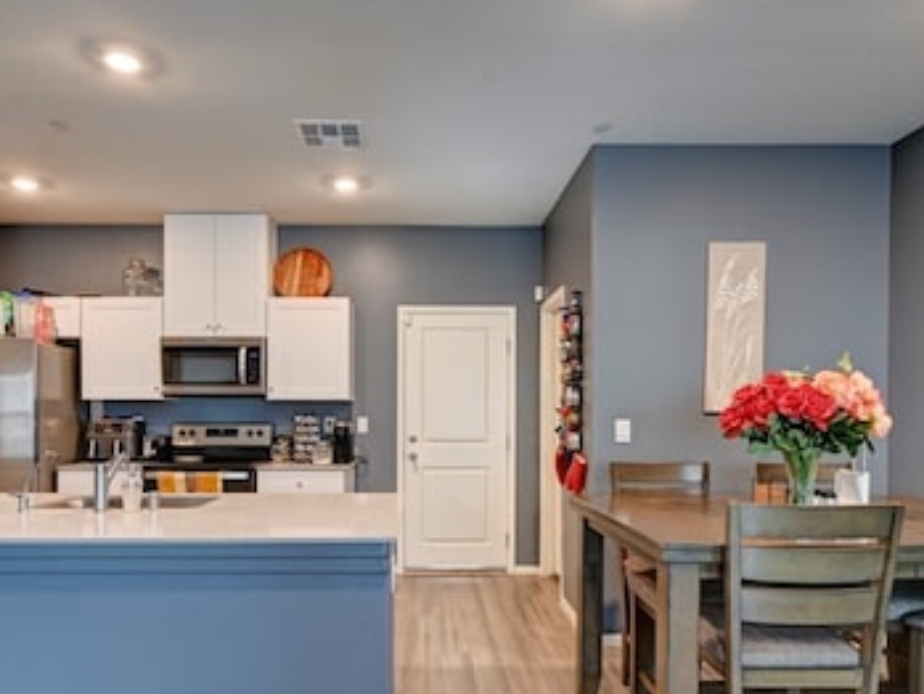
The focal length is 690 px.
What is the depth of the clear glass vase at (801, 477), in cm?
229.3
